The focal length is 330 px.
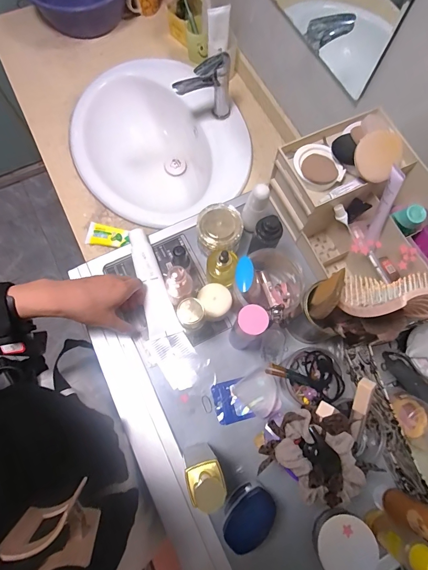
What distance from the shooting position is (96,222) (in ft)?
2.727

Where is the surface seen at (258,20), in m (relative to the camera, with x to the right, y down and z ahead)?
(0.112, -0.661, 0.821)

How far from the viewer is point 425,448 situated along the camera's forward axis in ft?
1.358

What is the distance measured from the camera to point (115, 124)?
0.956 meters

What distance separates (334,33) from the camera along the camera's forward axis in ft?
2.750

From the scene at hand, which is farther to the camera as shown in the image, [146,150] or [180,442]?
[146,150]

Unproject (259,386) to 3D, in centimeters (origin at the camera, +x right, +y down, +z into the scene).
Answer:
(6.9, 15.4, 49.7)

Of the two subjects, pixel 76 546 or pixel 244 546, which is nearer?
pixel 76 546

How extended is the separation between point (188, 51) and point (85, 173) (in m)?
0.475

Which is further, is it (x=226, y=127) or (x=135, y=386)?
(x=226, y=127)

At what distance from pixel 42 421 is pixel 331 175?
47.5 cm

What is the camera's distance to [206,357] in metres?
0.515

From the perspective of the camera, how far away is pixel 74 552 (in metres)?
0.208

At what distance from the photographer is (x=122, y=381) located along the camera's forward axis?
0.520 meters

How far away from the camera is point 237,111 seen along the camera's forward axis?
891mm

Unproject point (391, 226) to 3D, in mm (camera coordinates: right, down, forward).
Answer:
(268, -88, 498)

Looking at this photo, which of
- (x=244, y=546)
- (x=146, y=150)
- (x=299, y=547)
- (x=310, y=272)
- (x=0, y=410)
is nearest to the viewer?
(x=0, y=410)

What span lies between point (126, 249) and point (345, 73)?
1081 mm

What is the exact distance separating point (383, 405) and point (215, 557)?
298 mm

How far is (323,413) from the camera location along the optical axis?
380 millimetres

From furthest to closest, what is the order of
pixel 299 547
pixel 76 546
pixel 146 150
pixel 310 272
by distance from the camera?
pixel 146 150 → pixel 310 272 → pixel 299 547 → pixel 76 546

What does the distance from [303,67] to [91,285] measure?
30.69 inches

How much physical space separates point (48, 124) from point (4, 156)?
0.799m
